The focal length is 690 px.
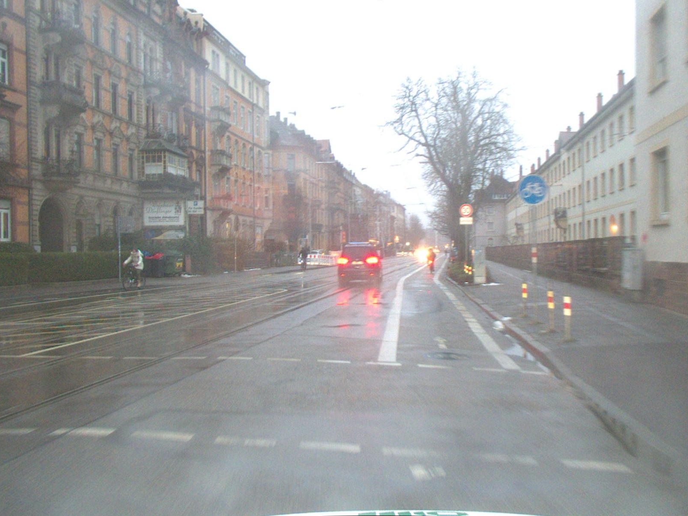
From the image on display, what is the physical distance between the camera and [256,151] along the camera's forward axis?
76.5m

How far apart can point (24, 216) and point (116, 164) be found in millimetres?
11133

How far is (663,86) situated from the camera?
15338mm

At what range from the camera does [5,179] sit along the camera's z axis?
25011 millimetres

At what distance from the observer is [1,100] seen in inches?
1277

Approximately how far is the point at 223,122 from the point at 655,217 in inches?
1990

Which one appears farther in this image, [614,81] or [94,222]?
[94,222]

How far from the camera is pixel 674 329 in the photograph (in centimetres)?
1152

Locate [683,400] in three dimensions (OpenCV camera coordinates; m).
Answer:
(3.53, 1.41, 7.09)

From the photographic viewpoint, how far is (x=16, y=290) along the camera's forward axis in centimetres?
2633

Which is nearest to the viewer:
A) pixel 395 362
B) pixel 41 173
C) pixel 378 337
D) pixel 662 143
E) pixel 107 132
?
pixel 395 362

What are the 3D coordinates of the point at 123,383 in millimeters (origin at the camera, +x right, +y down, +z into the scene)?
(-2639, 1434, 8456)

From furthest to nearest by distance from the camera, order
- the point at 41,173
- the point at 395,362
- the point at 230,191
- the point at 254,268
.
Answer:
the point at 230,191
the point at 254,268
the point at 41,173
the point at 395,362

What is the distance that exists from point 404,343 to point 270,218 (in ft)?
227

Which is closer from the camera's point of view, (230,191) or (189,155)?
(189,155)

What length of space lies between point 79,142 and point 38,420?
3784cm

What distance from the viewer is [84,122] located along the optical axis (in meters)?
41.2

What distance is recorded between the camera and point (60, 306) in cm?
2904

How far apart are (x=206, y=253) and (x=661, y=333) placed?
34.9 m

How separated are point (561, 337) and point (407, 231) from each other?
22.4 metres

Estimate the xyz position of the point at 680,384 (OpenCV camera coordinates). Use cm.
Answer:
(382, 137, 774)

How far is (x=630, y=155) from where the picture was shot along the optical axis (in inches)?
1662

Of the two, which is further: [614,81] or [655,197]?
[655,197]
